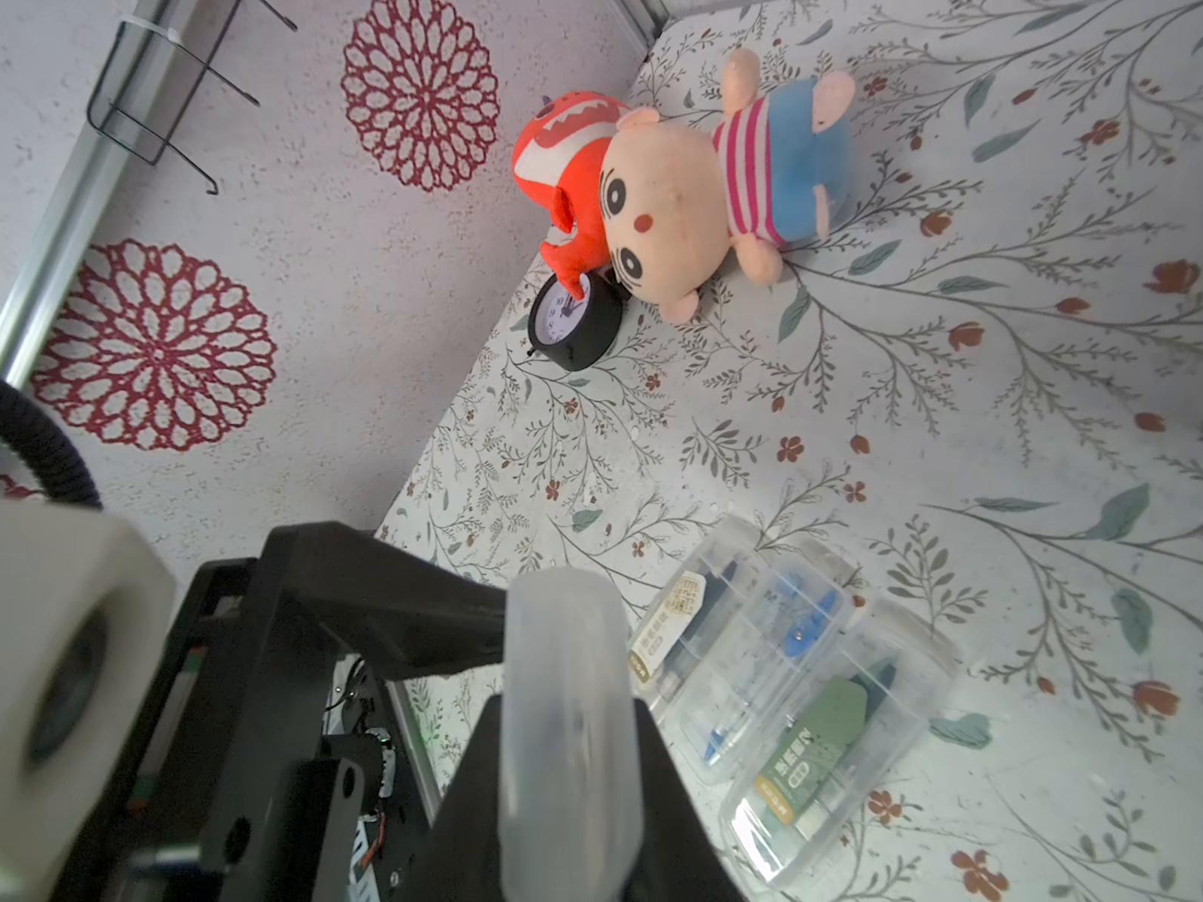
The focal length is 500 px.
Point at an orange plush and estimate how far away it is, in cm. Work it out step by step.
Position in the image: (565, 139)
Opposite edges: (554, 273), (574, 92)
Size in the image = √((574 - 554)² + (273 - 92)²) = 182 px
Physical size ≈ 17.4 cm
Distance from the camera = focal length · physical size / size in the image = 500 · 17.4 / 182 = 47.8 cm
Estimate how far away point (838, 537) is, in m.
0.287
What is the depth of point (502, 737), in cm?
7.6
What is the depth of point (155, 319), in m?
0.510
